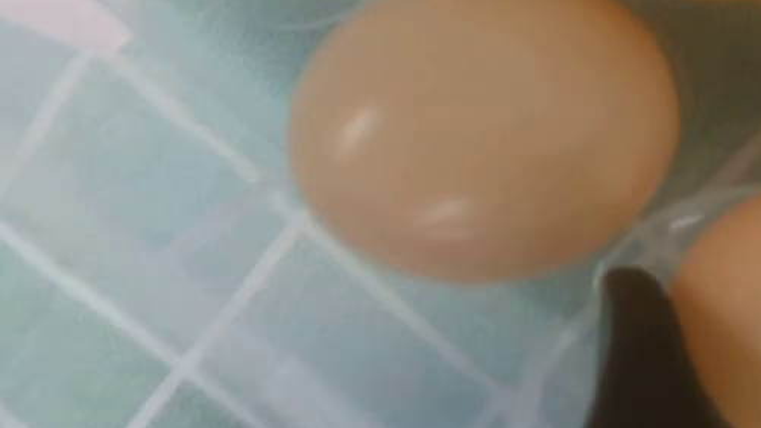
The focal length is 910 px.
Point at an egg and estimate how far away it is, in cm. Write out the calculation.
Position in the image: (483, 123)
Endpoints: (291, 146), (678, 103)
Span in the image = sqrt((678 - 291)**2 + (146 - 103)**2) = 389 px
Actual span ~ 5.0 cm
Depth = focal length * actual span / span in the image = 910 * 5.0 / 389 = 11.7 cm
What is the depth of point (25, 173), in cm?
17.4
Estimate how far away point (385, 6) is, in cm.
11.5
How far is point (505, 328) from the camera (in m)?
0.16
